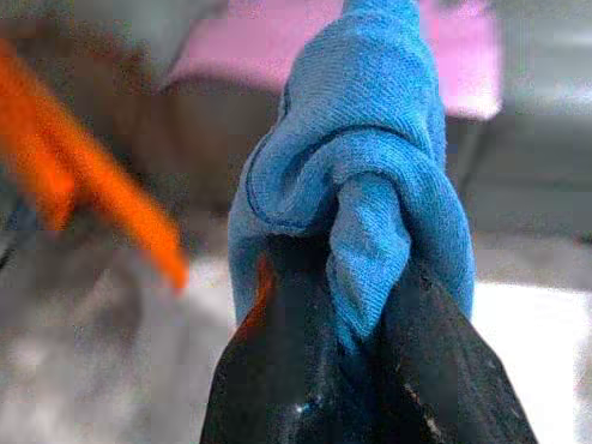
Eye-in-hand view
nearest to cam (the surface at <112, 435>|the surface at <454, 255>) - the surface at <454, 255>
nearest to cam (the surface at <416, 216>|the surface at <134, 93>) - the surface at <416, 216>
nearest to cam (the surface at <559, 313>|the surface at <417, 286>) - the surface at <417, 286>
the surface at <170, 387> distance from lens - 88.1 cm
